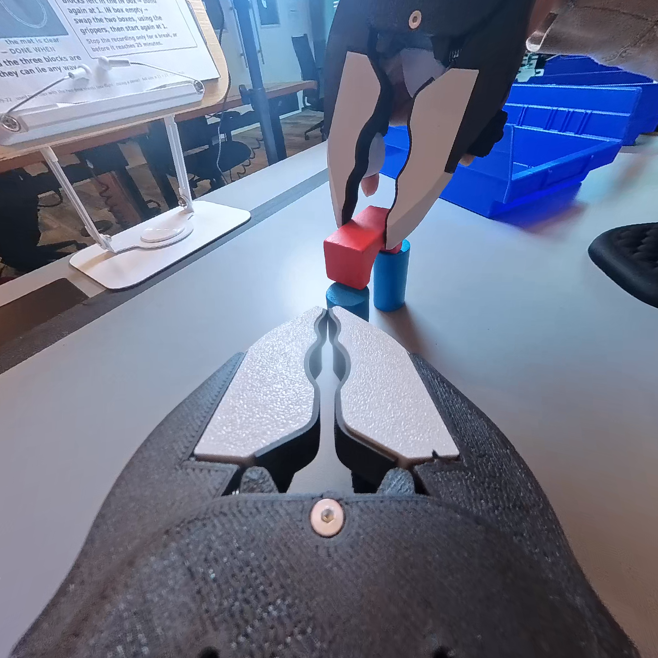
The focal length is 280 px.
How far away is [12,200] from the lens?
1.274m

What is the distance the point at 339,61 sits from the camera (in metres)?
0.152

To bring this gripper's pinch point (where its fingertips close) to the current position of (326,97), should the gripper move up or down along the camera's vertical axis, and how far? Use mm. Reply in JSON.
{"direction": "up", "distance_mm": 128}

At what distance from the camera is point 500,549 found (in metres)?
0.046

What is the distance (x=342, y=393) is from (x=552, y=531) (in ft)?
0.169

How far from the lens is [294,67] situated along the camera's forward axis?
4763mm

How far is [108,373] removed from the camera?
9.44 inches

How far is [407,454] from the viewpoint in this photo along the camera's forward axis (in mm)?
65

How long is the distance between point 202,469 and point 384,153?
0.745ft

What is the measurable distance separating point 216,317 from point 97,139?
145.3 centimetres

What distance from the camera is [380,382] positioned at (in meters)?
0.084

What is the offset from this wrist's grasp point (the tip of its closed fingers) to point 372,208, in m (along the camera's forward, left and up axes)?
(0.060, -0.033, 0.080)

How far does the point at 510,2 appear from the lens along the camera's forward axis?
0.367 feet

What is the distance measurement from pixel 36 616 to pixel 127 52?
457mm

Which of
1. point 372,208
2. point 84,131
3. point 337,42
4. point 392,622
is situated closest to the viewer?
point 392,622

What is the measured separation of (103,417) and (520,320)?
342 mm

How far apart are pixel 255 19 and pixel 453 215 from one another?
5.976m

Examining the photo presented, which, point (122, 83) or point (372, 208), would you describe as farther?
point (122, 83)

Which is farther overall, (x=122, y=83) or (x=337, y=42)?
(x=122, y=83)

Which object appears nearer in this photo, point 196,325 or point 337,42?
point 337,42

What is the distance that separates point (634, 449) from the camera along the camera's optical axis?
15.9 centimetres

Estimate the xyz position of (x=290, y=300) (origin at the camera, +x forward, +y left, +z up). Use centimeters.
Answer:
(28.5, 3.9, 3.0)

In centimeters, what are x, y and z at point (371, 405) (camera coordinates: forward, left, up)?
(7.7, -1.2, -2.1)

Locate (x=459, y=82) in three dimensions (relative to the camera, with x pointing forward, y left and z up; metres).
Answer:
(0.130, -0.061, 0.116)

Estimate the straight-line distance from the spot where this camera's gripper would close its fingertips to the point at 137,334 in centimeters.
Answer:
22.7

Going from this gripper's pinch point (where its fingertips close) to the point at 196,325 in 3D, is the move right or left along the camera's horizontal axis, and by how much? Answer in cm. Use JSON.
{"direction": "left", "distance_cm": 13.1}

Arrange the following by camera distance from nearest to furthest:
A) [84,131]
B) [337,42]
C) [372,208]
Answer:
[337,42] < [372,208] < [84,131]
